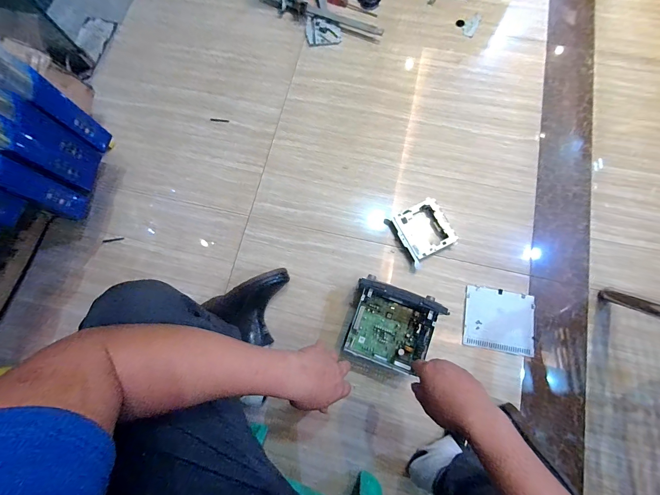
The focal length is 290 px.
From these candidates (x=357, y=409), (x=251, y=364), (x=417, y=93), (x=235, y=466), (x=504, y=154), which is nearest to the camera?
(x=251, y=364)

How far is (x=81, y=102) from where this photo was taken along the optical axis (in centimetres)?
86.2

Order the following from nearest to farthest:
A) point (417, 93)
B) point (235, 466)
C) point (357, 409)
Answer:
point (235, 466), point (357, 409), point (417, 93)

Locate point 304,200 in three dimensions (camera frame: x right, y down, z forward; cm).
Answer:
(-7.6, -14.2, 87.7)

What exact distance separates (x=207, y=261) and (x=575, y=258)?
1023 millimetres

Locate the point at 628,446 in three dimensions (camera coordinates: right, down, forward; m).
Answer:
(0.721, 0.479, 0.706)

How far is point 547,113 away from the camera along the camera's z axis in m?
0.902

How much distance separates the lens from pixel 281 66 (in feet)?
3.280

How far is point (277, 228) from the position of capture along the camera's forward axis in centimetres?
85.6

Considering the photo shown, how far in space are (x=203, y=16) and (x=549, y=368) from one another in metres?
1.575

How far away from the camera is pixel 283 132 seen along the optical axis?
3.066 ft

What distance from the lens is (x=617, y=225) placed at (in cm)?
81.8

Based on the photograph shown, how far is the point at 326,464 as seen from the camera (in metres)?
0.699

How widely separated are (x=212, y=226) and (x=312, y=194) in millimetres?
310

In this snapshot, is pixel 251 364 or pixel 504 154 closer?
pixel 251 364

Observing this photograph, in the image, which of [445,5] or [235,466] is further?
[445,5]

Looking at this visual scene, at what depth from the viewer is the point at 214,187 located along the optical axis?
895mm

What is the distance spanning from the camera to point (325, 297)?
0.796m

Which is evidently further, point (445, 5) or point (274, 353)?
point (445, 5)

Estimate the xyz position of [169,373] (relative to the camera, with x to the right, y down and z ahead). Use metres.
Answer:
(-0.163, 0.127, 0.296)

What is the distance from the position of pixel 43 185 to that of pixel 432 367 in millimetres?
914

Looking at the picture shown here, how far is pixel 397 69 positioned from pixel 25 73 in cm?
97.3

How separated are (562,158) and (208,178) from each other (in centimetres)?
106.5
